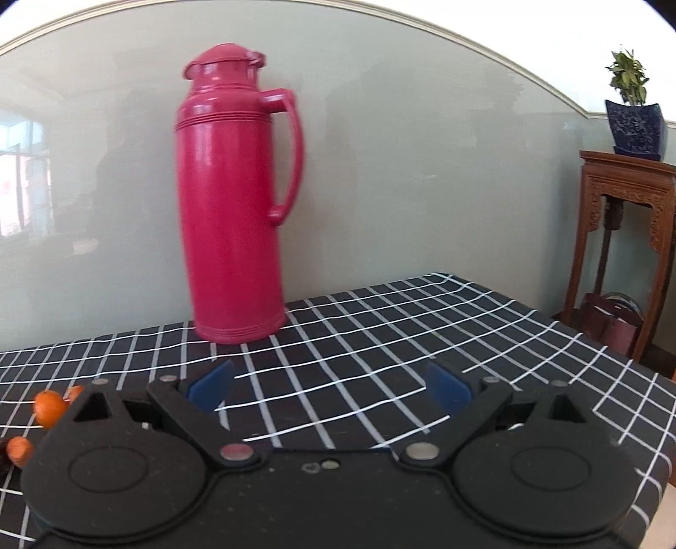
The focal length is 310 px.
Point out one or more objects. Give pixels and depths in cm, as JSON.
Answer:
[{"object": "red thermos", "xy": [236, 198], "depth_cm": 34.4}]

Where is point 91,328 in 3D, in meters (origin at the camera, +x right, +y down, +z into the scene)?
(-0.396, 0.070, 0.404)

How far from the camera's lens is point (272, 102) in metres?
0.32

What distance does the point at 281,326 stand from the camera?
0.43 metres

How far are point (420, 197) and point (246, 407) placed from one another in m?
0.49

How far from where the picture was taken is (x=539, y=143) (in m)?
0.70

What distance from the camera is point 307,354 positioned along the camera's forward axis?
36.3 cm

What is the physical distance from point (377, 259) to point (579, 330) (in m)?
0.68

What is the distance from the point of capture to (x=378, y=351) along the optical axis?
1.195 ft

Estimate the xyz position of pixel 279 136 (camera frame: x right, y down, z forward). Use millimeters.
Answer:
(-80, -235, 446)

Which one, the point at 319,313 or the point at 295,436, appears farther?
the point at 319,313

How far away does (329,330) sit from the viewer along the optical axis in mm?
420

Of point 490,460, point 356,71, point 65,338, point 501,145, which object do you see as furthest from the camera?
point 501,145

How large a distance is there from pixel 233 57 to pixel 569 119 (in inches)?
43.36

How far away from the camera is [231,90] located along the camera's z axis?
305 mm

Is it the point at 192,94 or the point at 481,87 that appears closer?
the point at 192,94

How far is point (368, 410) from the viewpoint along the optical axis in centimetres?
26.8

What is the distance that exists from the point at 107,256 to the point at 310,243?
0.34 meters
